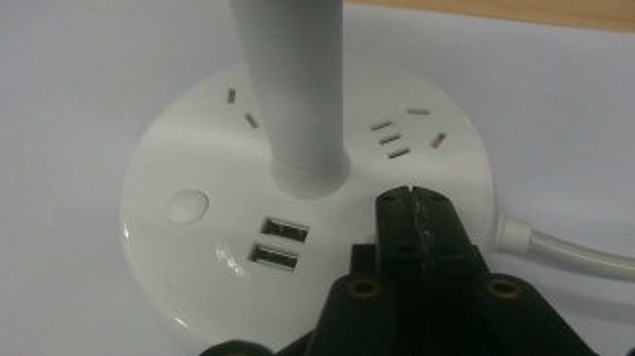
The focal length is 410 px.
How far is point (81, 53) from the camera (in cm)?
19.9
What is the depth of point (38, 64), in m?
0.19
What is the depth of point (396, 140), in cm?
13.9
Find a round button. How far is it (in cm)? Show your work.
Pixel: (185, 204)
Edges: (166, 206), (208, 206)
Apparent size = 208 - 166 = 42 px
Physical size ~ 1.2 cm
Depth = focal length * physical size / apparent size = 410 * 1.2 / 42 = 11.7 cm
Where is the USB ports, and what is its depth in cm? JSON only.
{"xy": [285, 230], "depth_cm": 11.9}
